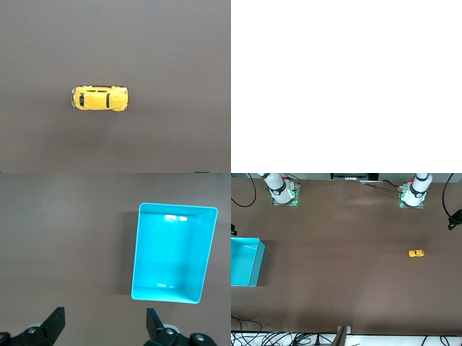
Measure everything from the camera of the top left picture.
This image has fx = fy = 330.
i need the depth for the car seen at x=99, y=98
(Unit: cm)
62.1
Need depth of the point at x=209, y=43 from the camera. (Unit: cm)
62.9
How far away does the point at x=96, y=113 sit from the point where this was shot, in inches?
26.1
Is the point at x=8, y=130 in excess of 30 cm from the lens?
Yes
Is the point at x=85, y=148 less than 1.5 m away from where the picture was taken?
Yes
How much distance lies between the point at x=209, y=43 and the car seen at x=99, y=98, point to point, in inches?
9.4
